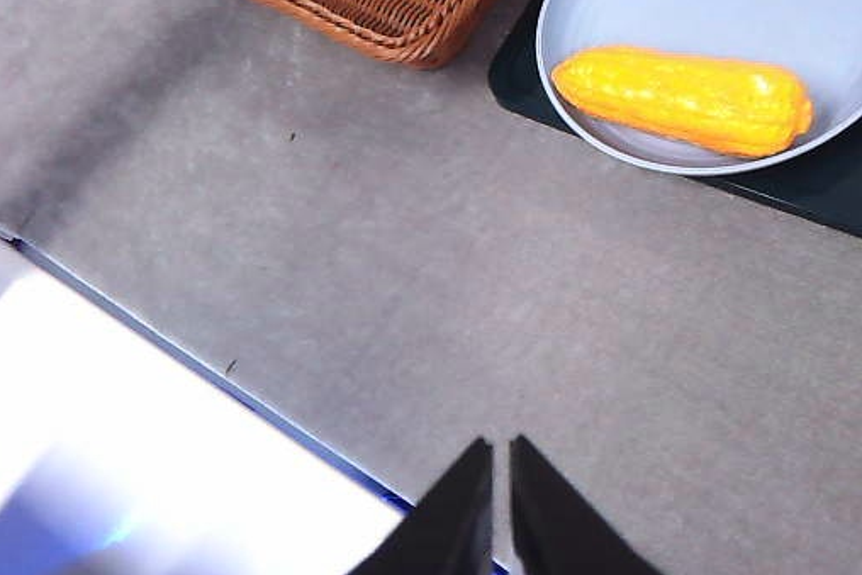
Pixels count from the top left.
- Find the distance between the corn and the camera. Measure in m. Just the number.
= 0.371
- 0.018 m: is the corn wider than that? Yes or no?
= yes
- How far does the corn extend at its longest in m? Just the number.
= 0.133
